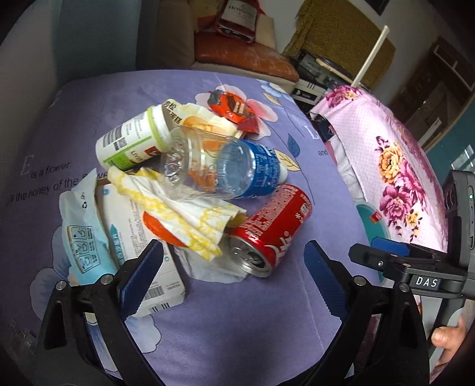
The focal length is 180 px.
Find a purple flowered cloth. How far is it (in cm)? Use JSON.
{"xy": [253, 331], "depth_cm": 15.2}
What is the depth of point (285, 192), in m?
0.19
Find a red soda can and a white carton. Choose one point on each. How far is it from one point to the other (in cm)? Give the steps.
Red soda can: pixel (258, 244), depth ≈ 14.2 cm
White carton: pixel (122, 217), depth ≈ 15.2 cm
Offset in the image plane ≈ 12.8 cm
Depth offset = 15.2 - 14.2 = 1.0 cm
Straight-line distance = sqrt(offset in the image plane^2 + depth offset^2) = sqrt(12.8^2 + 1.0^2) = 12.8 cm
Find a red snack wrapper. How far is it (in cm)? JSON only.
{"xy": [226, 105], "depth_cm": 24.3}
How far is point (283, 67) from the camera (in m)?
0.85
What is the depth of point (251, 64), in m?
0.79
